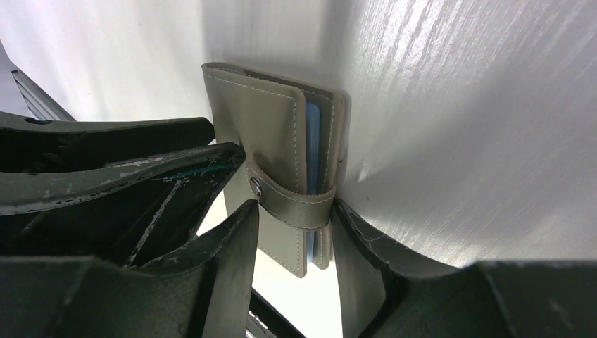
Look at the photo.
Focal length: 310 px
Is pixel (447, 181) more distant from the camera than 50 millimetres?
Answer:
Yes.
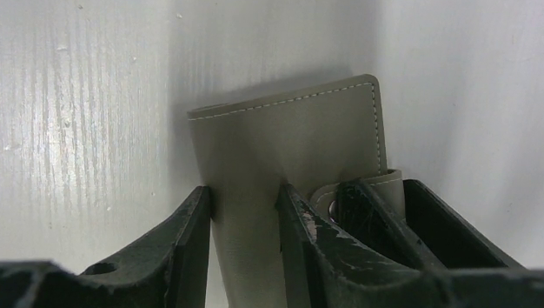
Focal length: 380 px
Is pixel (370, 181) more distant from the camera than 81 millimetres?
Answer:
Yes.
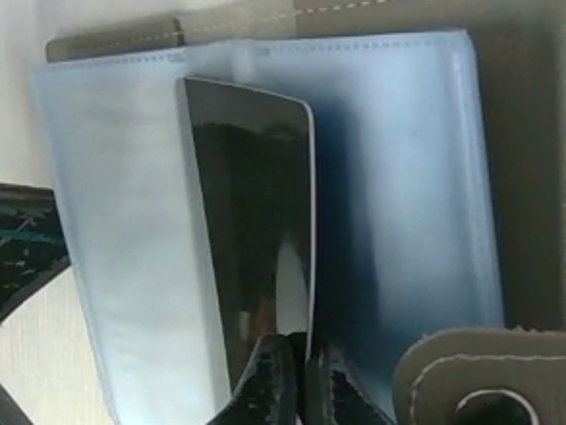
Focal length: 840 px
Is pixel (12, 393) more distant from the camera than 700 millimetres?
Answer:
No.
